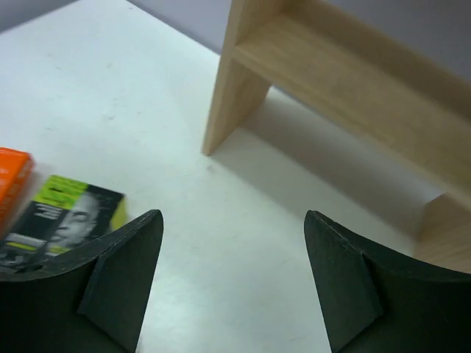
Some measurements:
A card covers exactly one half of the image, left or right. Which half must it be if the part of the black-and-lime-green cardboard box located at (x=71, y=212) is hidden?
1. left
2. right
1
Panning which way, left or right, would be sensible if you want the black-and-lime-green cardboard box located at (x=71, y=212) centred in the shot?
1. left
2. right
1
